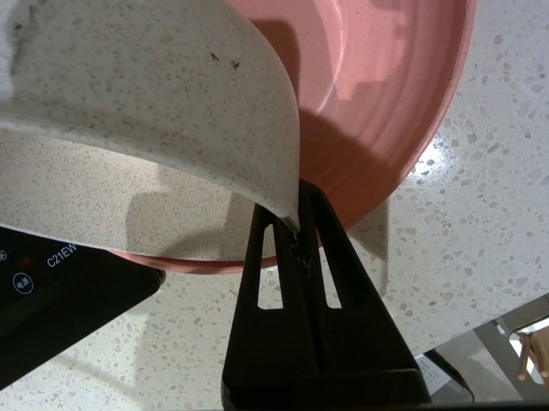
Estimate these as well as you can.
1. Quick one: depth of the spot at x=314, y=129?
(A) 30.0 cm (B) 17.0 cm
B
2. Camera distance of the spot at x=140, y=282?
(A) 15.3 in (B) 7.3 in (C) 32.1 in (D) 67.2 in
B
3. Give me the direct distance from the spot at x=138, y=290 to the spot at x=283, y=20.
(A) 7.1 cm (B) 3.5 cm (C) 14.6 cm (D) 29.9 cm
C
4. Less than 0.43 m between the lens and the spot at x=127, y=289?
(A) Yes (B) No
A
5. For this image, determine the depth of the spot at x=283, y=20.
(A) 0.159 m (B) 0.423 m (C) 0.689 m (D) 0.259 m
A
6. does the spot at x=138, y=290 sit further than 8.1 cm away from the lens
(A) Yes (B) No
A
